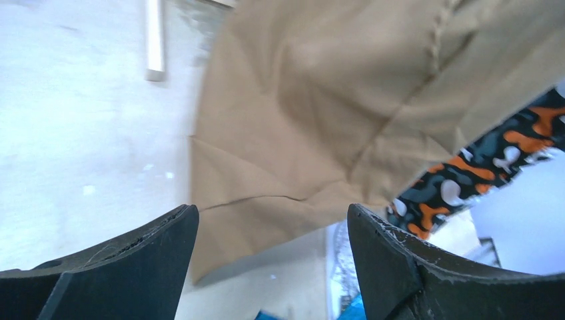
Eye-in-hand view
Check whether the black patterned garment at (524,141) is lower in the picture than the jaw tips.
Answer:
No.
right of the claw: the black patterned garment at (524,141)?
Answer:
yes
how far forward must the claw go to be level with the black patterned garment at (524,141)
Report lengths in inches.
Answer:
Around 6.6 inches forward.
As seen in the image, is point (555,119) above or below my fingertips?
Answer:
Point (555,119) appears above the fingertips in the image.
